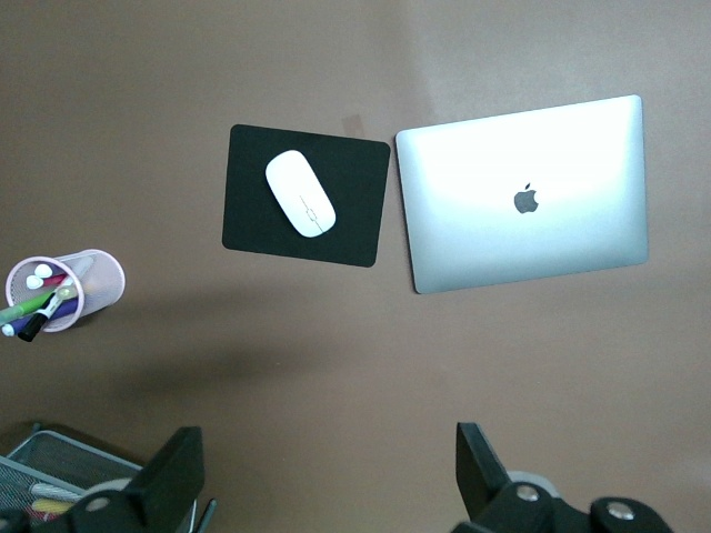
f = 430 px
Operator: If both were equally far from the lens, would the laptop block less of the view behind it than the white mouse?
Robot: no
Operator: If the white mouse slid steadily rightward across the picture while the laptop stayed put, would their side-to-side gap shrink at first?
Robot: yes
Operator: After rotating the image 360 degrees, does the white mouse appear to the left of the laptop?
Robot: yes
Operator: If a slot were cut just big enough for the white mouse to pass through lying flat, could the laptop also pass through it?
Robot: no
